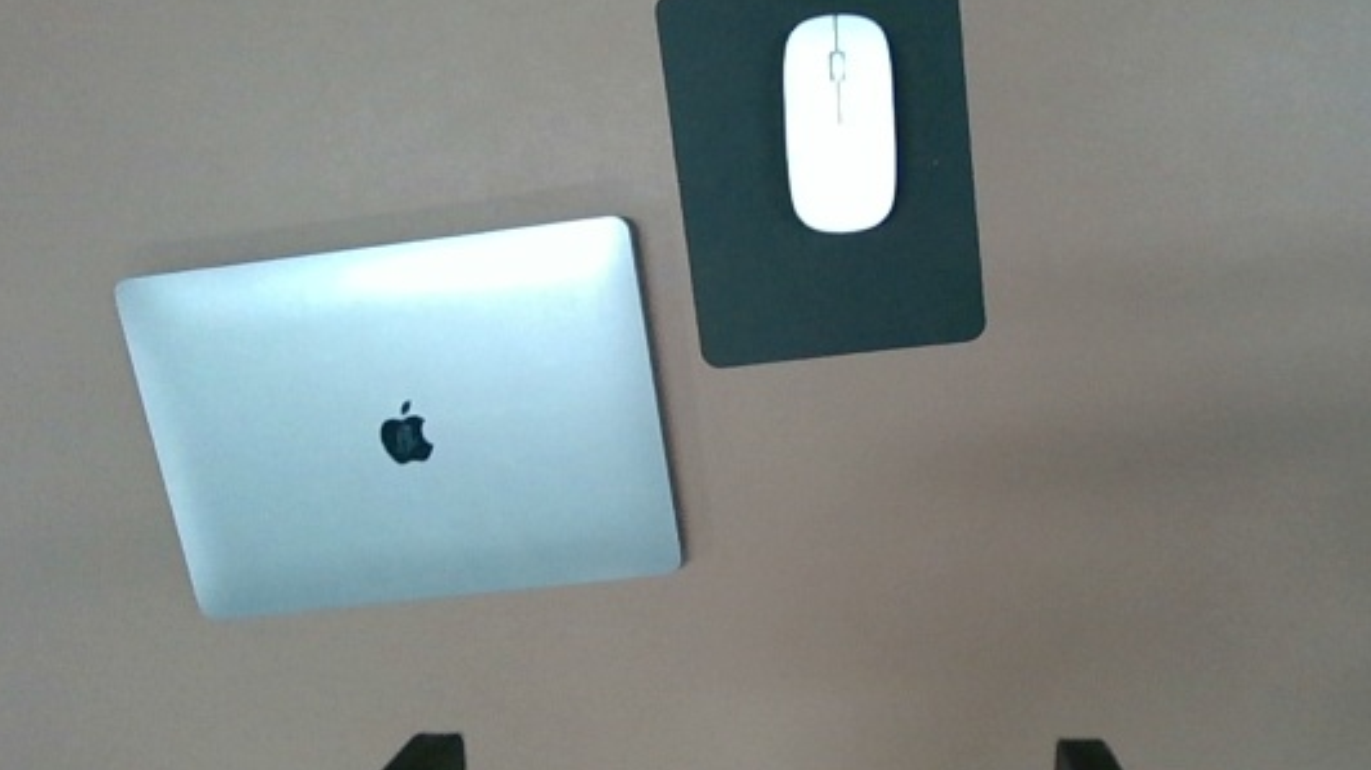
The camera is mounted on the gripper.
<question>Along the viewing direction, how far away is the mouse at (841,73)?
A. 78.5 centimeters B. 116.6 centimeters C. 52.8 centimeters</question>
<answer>C</answer>
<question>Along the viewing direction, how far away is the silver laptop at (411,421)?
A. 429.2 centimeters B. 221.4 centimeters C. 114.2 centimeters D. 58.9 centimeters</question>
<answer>D</answer>
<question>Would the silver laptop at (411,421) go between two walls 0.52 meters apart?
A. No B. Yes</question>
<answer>B</answer>
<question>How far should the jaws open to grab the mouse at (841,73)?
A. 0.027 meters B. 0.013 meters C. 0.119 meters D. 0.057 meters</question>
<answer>D</answer>
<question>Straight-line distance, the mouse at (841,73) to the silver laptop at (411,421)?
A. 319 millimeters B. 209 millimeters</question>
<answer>A</answer>
